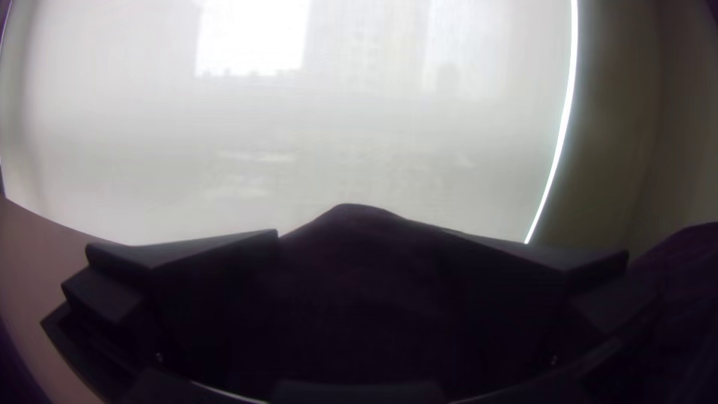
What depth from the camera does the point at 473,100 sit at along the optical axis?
1.271 ft

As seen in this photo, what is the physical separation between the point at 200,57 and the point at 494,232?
64.0 cm

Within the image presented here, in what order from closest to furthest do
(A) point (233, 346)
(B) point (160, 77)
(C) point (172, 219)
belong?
(A) point (233, 346)
(B) point (160, 77)
(C) point (172, 219)

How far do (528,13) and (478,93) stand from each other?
21.0cm

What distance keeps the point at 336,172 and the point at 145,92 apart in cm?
35.5

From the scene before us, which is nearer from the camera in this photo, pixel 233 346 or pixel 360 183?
pixel 233 346

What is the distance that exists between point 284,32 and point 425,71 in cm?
21.7

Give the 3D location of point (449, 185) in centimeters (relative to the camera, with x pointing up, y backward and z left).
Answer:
(-2.5, -43.3, -15.7)

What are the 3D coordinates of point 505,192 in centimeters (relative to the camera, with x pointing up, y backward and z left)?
(-4.3, -46.2, -29.8)

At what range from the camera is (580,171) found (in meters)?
0.48

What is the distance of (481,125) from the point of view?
1.324ft

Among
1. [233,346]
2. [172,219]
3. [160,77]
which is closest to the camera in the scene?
[233,346]

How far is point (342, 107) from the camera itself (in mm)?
365

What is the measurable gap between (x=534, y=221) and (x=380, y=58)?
1.667ft

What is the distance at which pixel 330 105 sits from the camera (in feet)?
1.19

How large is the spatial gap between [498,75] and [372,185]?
292 mm

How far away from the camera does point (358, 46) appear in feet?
1.11

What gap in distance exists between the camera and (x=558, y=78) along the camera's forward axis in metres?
0.39

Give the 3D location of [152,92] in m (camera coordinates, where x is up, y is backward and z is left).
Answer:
(0.128, -0.300, 0.336)

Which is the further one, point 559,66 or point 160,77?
point 559,66

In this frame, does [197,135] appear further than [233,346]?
Yes

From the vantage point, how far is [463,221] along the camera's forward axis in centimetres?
46.6

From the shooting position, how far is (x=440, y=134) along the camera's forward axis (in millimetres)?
399
